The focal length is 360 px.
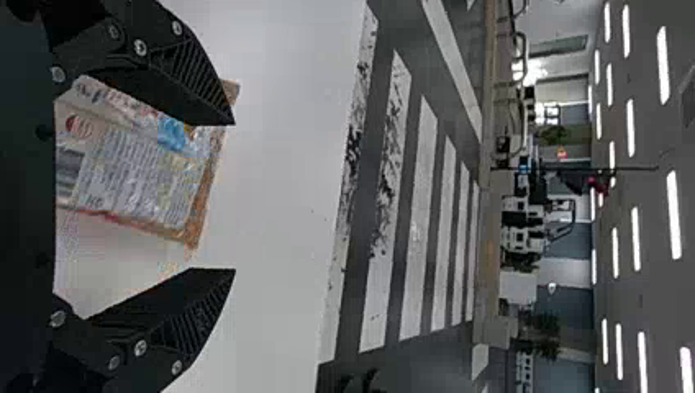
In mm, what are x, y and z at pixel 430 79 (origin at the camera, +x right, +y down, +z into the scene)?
(793, -1191, 3656)

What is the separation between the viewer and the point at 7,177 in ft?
0.326

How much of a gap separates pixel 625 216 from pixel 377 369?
7804 millimetres

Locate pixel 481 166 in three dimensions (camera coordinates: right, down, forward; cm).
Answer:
(224.2, -50.5, 623.3)

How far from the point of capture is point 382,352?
263.7 cm

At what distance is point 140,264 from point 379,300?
2391 mm

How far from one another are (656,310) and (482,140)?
3.893 metres

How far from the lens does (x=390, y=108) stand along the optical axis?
2732 mm

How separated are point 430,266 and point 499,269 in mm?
4271

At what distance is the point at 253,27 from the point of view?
0.435 metres

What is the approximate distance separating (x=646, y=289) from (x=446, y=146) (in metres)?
4.975

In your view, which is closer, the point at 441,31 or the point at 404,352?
the point at 404,352

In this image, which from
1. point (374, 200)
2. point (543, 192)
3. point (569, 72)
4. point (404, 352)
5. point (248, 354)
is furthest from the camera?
point (569, 72)

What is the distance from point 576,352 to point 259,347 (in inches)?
559.39

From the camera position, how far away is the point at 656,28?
5855mm

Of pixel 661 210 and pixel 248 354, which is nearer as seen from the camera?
pixel 248 354

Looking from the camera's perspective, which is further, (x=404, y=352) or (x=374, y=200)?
(x=404, y=352)

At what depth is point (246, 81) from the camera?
425 millimetres

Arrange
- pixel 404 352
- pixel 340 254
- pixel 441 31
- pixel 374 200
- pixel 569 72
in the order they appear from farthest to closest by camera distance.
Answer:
pixel 569 72 > pixel 441 31 > pixel 404 352 > pixel 374 200 > pixel 340 254

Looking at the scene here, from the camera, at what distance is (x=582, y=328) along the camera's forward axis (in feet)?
38.028

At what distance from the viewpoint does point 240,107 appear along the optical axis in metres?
0.416

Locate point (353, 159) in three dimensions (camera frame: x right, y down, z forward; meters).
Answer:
(0.001, -0.220, 2.224)

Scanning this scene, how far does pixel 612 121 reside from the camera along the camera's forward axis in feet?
29.256
